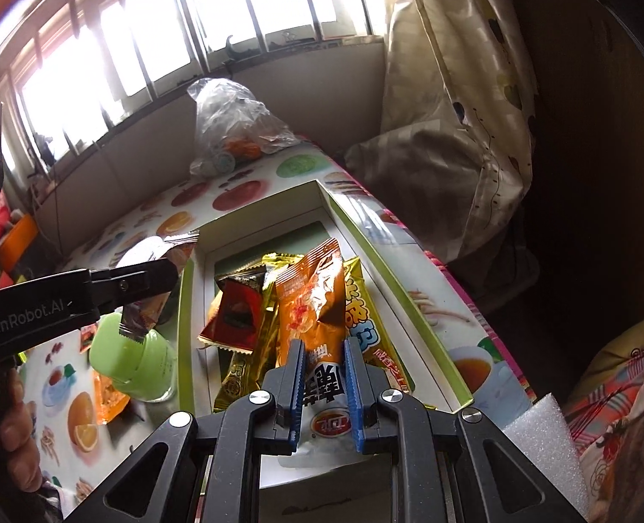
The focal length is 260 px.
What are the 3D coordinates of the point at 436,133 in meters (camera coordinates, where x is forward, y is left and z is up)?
(0.452, -0.231, 0.265)

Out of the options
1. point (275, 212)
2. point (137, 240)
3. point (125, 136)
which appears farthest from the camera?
point (125, 136)

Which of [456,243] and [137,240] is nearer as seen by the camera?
[137,240]

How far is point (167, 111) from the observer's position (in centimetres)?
46.0

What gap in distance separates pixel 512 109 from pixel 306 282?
509 mm

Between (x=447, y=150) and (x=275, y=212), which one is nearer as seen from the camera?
(x=275, y=212)

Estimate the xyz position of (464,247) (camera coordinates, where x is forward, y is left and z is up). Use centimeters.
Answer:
(44.9, -27.3, 3.0)

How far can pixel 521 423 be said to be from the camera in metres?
0.09

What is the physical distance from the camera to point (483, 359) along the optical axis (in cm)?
13.2

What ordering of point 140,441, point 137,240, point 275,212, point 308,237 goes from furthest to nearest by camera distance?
point 137,240
point 275,212
point 308,237
point 140,441

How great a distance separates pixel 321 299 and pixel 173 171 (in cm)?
60.2

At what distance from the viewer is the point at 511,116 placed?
1.119 feet

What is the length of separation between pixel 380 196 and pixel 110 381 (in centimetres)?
57.8

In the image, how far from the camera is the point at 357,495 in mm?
94

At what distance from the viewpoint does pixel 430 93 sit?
1.610 feet

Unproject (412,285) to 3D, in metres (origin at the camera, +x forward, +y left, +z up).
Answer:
(0.187, -0.068, -0.017)

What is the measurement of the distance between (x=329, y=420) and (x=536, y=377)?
67.3cm

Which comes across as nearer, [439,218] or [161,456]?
[161,456]

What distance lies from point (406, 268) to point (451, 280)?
38mm

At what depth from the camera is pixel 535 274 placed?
520 mm

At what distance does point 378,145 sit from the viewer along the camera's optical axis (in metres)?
0.55

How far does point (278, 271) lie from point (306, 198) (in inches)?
5.06

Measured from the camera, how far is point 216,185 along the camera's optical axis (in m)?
0.45
